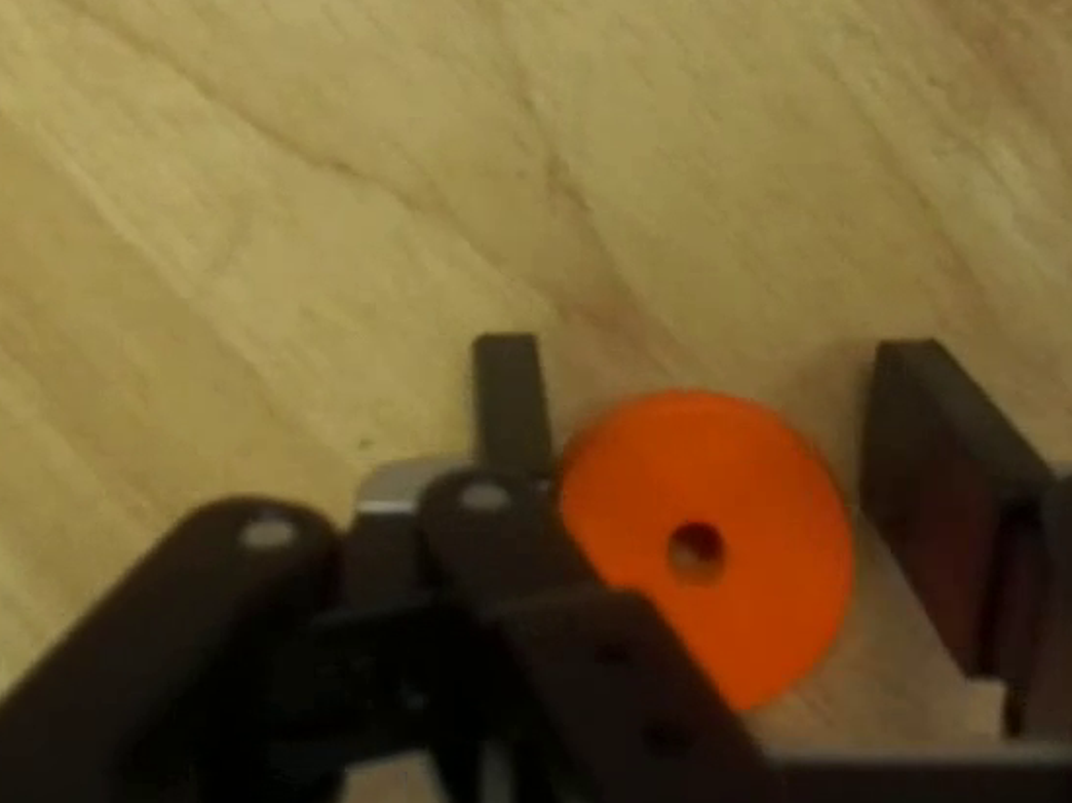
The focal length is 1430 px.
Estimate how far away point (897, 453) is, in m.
0.158
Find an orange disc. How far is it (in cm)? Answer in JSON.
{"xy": [702, 507], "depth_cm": 16.2}
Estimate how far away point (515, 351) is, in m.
0.159
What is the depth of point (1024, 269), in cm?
17.1
